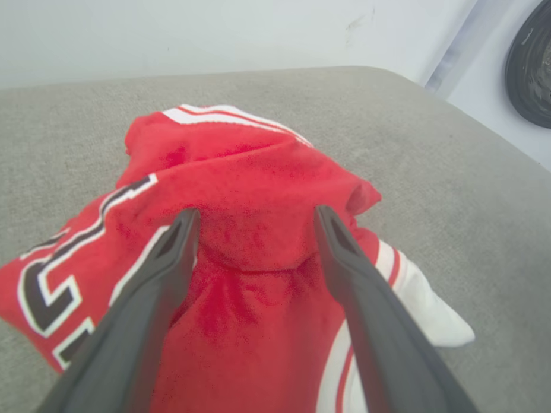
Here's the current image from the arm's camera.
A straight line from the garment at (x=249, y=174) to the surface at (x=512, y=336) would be 22.5 centimetres long.
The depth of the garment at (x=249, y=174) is 11.4 centimetres.
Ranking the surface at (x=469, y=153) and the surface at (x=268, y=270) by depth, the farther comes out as the surface at (x=469, y=153).
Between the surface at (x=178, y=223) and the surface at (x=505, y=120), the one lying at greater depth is the surface at (x=505, y=120).
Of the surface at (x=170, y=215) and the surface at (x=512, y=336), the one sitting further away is the surface at (x=512, y=336).
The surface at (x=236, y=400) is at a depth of 9.9 centimetres.
